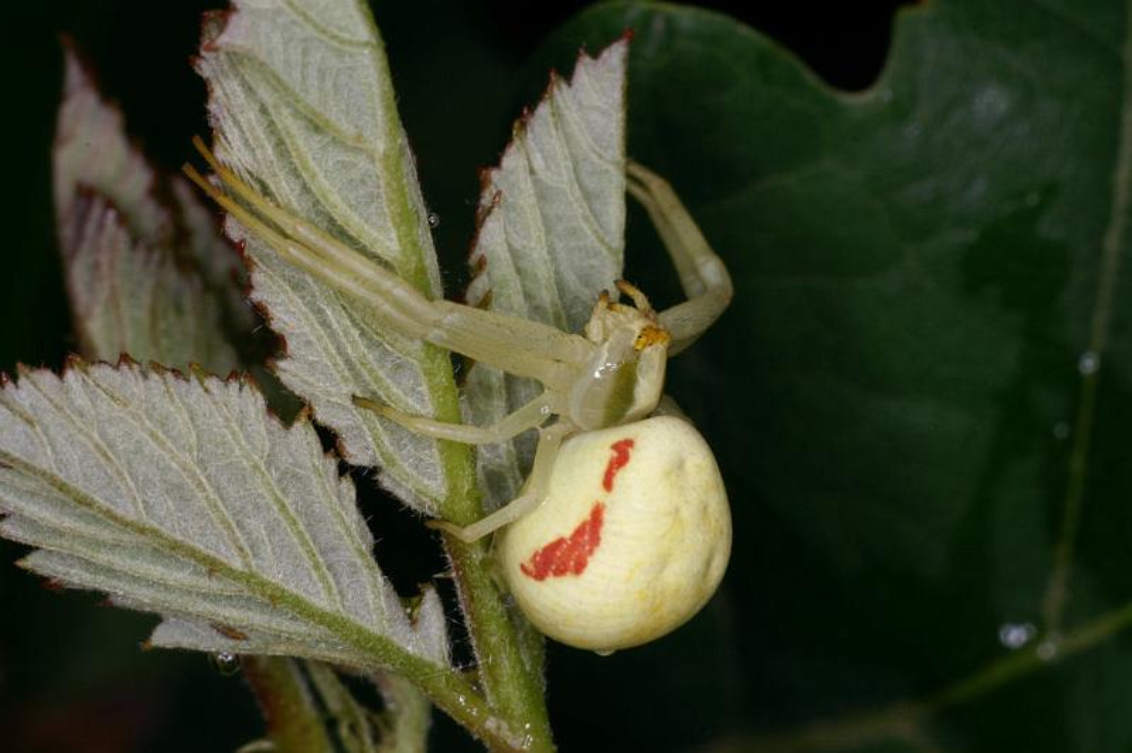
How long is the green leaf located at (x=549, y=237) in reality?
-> 1.4 centimetres
